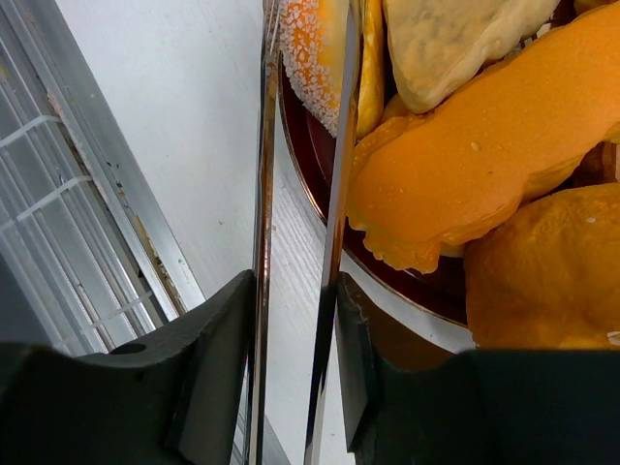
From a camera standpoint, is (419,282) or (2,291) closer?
(419,282)

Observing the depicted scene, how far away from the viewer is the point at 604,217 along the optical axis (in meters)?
0.140

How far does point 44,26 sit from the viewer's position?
0.877ft

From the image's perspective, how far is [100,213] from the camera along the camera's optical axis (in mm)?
285

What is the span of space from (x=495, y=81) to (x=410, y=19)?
0.047 meters

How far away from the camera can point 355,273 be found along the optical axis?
0.251m

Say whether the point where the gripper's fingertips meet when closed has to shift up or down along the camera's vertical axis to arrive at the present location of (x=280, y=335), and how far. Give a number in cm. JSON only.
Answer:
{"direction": "down", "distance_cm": 5.2}

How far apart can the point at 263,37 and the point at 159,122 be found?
0.293 feet

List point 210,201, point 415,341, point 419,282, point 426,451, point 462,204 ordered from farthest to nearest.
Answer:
1. point 210,201
2. point 419,282
3. point 462,204
4. point 415,341
5. point 426,451

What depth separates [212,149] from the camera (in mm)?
254

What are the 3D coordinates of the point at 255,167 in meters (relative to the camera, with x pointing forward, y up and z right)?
(0.251, 0.047, -0.036)

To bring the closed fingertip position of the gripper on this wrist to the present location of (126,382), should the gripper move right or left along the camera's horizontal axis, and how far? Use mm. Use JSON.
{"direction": "left", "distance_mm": 16}

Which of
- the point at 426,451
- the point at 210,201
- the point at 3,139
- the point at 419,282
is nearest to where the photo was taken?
the point at 426,451

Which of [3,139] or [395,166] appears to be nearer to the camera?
[395,166]

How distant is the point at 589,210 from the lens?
143mm

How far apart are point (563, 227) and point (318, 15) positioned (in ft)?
0.443

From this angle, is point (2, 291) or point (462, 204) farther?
point (2, 291)

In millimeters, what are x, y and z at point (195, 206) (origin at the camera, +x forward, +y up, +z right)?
(262, 22, -80)

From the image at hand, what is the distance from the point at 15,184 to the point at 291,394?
10.26 inches

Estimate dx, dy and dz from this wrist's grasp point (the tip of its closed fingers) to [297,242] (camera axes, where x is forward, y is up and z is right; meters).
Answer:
(0.105, 0.014, -0.002)

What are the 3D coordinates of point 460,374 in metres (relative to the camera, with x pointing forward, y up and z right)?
(0.035, -0.013, 0.014)

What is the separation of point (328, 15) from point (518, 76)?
8.5 centimetres

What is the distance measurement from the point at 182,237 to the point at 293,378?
12.7 cm

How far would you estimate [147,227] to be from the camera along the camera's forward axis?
0.285 metres

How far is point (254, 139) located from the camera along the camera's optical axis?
24.8 centimetres

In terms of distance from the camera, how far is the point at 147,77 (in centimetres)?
25.3

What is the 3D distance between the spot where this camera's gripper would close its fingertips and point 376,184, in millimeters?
60
